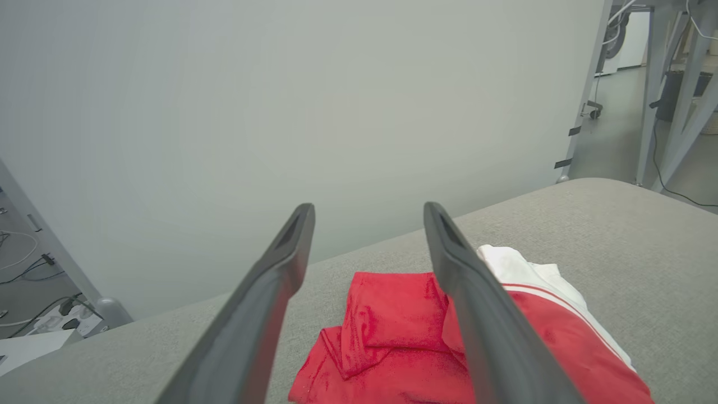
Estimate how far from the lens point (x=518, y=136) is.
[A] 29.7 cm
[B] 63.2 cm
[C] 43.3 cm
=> B
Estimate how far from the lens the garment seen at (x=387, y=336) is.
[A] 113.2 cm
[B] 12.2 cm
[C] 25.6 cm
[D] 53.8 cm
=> C
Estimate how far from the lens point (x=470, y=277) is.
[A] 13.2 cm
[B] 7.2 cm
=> B
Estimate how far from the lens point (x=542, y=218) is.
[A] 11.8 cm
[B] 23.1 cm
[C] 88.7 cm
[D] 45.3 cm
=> D
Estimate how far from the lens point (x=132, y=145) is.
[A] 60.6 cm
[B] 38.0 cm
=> B
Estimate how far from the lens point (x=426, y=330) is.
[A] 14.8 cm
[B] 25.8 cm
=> B
